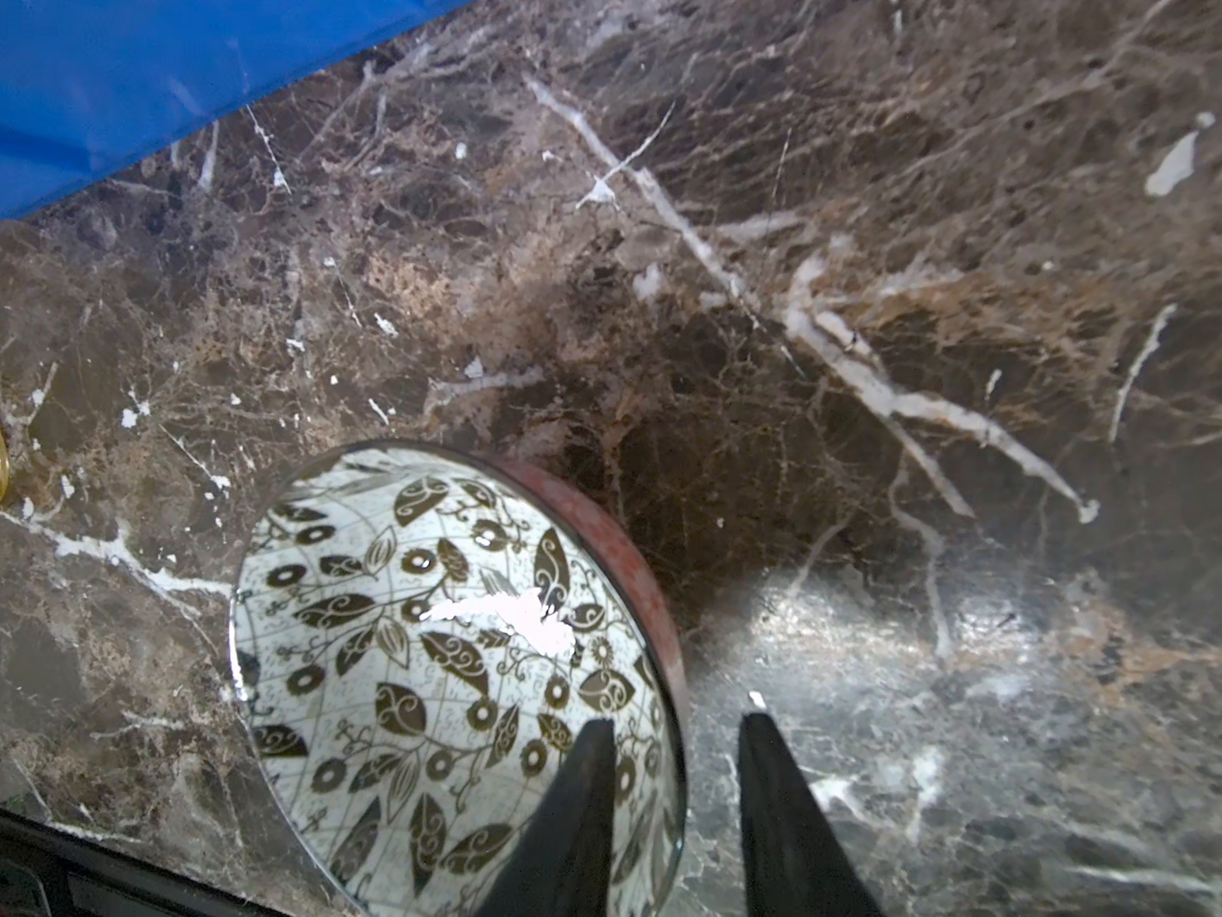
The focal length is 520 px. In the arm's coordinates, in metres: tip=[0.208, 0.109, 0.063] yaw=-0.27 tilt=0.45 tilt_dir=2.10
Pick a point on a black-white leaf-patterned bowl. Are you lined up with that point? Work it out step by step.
Black-white leaf-patterned bowl: at (417, 721)
Going straight down, the gripper lands at: (675, 740)
Offset right in the picture ~ -0.091 m
Offset up in the picture ~ -0.035 m (measured in the arm's xy plane; from this camera angle, the point appears above the landing spot)
Picture right, in the arm's axes = (cos(yaw), sin(yaw)) = (cos(-0.27), sin(-0.27)) = (0.964, -0.267)
Picture up, in the arm's axes = (-sin(yaw), cos(yaw)) = (0.267, 0.964)
Move = offset right * picture right + offset up * picture up = -0.091 * (0.964, -0.267) + (-0.035) * (0.267, 0.964) = (-0.097, -0.009) m
Target = tip + move = (0.208, 0.109) + (-0.097, -0.009) = (0.111, 0.100) m
Length of the move = sqrt((-0.097)**2 + (-0.009)**2) = 0.097 m
Lined up (within 0.02 m)? 0.097 >= 0.02, so no
